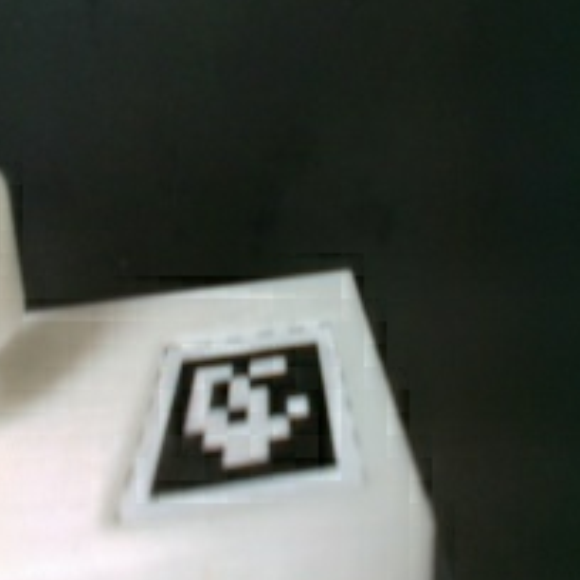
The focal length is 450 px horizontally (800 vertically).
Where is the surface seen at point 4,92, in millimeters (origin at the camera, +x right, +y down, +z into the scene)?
(-77, -30, 123)

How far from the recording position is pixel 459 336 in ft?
0.476

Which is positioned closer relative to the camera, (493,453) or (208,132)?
(208,132)

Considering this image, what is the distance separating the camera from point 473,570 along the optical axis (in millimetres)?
162

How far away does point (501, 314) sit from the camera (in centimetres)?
14.5

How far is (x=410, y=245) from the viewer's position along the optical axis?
138 mm

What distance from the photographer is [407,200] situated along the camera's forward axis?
136 millimetres

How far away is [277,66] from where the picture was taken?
0.414ft

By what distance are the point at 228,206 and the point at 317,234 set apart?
0.088ft

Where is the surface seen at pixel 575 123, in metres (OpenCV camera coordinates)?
(0.087, -0.028, 0.135)

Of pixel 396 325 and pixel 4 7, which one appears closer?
pixel 4 7

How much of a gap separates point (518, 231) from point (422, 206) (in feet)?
0.105

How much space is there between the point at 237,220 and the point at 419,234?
56mm

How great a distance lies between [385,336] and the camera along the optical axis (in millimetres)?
144

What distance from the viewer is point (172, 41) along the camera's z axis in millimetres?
123

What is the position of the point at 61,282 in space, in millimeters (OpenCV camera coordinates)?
(-67, -1, 134)

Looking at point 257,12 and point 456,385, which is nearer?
point 257,12

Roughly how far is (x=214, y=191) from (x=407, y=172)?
58mm

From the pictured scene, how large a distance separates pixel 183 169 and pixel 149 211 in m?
0.012

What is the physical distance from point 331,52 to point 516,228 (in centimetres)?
6.6

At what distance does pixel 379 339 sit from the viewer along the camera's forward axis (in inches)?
5.66
